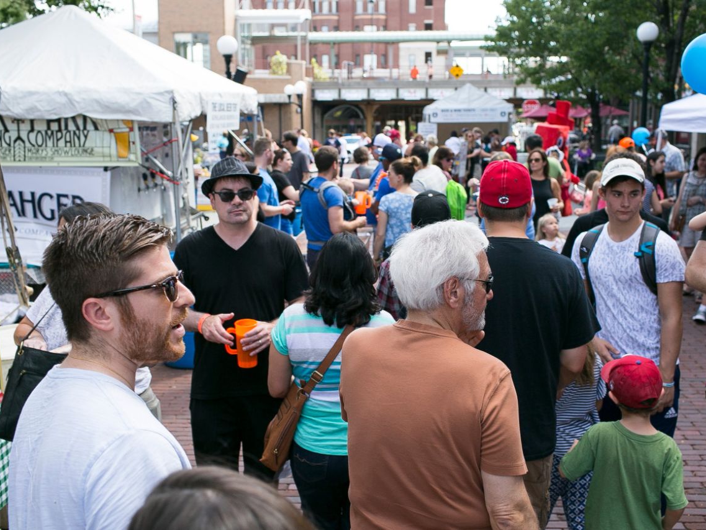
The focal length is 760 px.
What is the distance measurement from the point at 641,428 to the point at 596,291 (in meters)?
0.89

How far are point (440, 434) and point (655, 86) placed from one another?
20.7 meters

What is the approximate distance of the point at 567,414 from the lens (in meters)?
3.56

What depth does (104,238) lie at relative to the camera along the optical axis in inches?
71.1

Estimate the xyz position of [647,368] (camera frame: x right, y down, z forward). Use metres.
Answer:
(1.23, 0.43, 3.16)

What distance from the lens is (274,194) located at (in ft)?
29.1

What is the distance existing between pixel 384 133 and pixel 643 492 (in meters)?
21.7

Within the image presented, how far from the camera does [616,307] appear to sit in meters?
3.79

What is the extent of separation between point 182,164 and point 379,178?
2969mm

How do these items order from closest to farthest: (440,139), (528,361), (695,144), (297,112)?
(528,361)
(695,144)
(440,139)
(297,112)

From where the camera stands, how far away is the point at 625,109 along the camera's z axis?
158ft

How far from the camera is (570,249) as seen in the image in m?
4.38

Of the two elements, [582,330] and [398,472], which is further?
[582,330]

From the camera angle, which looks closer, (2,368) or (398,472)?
(398,472)

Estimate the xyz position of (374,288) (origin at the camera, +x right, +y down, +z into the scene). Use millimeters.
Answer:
(93, 104, 3361)

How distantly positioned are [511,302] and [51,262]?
169 cm

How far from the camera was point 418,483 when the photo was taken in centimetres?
220

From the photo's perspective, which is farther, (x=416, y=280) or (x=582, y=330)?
(x=582, y=330)

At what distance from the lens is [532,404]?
2.91 m

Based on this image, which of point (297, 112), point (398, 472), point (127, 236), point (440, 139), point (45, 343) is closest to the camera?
point (127, 236)

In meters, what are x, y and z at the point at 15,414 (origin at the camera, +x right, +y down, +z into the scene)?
(-1.17, 0.52, 2.66)

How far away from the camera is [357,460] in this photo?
7.66 feet

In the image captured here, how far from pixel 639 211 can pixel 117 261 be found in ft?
9.46
